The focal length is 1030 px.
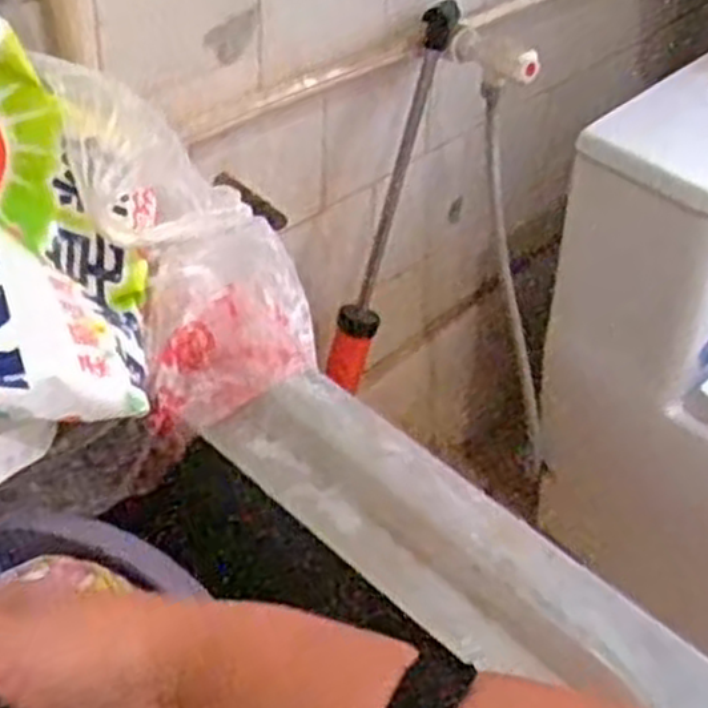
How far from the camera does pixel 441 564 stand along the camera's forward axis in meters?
0.504

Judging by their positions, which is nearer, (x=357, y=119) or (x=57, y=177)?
(x=57, y=177)

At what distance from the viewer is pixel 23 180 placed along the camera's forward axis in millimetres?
576

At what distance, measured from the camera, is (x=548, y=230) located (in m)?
1.081

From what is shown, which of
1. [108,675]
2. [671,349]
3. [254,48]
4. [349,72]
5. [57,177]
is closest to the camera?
[108,675]

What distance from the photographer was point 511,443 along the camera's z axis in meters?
1.309

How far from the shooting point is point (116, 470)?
58.1 centimetres

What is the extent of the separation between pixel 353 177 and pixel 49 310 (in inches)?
20.67

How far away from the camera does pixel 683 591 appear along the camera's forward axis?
125.6 cm

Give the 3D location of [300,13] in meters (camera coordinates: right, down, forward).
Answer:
(-0.044, -0.280, 0.826)

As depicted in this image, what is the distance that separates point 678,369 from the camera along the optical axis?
1.065m

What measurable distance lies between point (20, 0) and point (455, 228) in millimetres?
618

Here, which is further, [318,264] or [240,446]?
[318,264]

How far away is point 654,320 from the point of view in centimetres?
104.2

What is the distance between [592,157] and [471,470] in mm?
518

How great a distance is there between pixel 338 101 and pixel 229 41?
15.1 centimetres

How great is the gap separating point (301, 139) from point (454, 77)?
189mm

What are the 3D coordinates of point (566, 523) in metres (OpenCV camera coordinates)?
(0.268, 0.210, 1.319)

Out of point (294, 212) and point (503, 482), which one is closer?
point (294, 212)

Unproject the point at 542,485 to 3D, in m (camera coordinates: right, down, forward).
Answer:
(0.237, 0.161, 1.309)

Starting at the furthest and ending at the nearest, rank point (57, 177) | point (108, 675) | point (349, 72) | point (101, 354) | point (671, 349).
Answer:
point (671, 349) → point (349, 72) → point (57, 177) → point (101, 354) → point (108, 675)

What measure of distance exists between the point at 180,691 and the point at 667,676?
21.7 centimetres

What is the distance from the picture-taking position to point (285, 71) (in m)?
0.850
